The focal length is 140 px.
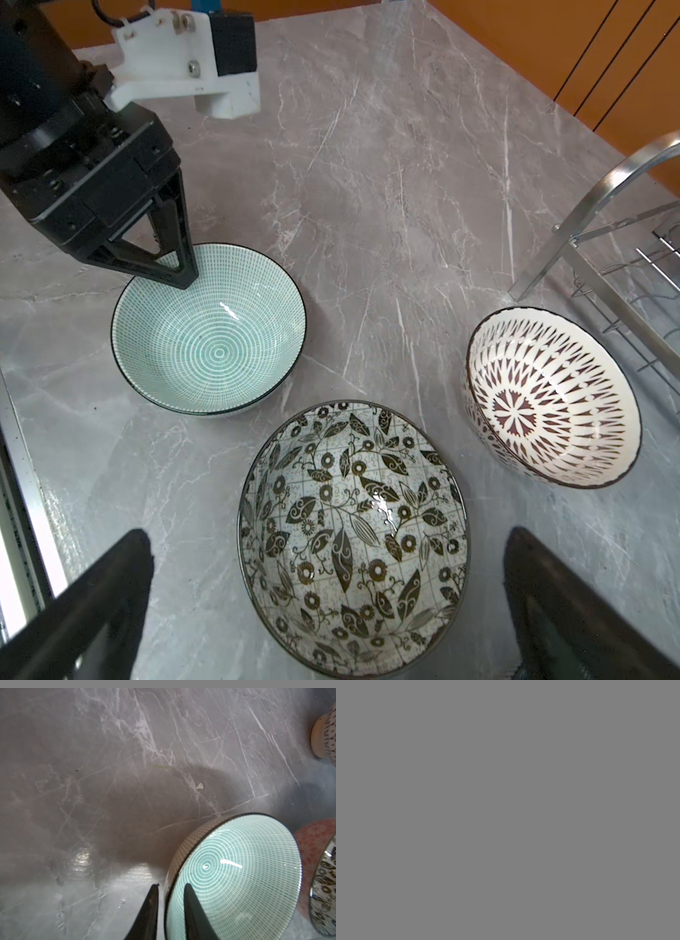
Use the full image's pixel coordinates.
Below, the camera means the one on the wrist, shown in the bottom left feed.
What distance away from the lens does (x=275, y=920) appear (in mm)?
120

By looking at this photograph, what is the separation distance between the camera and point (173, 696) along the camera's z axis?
117mm

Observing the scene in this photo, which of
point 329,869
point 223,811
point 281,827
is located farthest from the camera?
point 329,869

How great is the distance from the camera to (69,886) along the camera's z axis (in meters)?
0.116

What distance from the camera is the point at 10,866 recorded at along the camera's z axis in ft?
0.341

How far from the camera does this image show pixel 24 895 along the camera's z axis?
0.109 metres

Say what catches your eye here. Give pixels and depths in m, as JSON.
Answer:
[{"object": "pale mint green bowl", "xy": [237, 874], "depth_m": 0.141}]

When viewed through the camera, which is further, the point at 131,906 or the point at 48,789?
the point at 131,906

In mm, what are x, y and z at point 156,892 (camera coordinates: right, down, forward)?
(-7, 43, 83)

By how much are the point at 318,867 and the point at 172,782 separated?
5.56 inches

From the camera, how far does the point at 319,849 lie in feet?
0.392

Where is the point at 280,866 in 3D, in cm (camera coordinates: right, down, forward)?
(9.5, 4.2, 11.7)

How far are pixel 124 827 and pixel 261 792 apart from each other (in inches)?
6.03

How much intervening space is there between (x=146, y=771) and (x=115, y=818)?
0.145 feet

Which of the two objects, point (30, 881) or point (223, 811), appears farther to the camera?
point (223, 811)

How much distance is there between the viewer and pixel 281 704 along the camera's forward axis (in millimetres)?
149

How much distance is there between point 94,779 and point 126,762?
0.027 meters

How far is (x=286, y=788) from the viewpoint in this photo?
169mm
